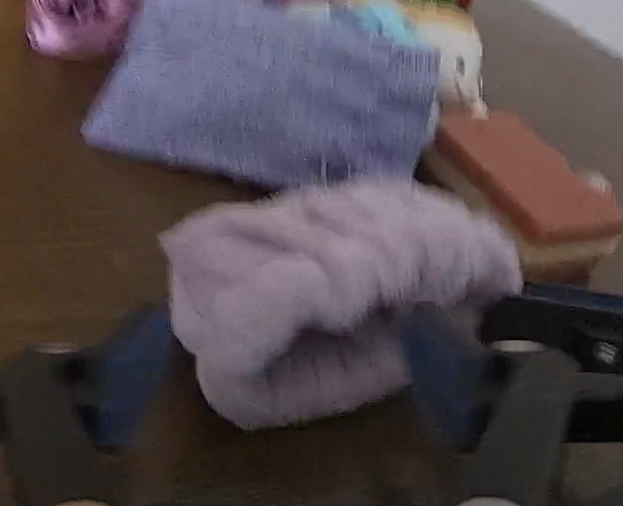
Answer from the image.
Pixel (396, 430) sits 209 millimetres from the camera.
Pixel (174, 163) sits 288 millimetres from the camera.
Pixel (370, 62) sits 282 millimetres from the camera.
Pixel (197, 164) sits 284 millimetres from the camera.
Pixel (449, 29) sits 394 millimetres from the camera.
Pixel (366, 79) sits 280 millimetres from the camera.
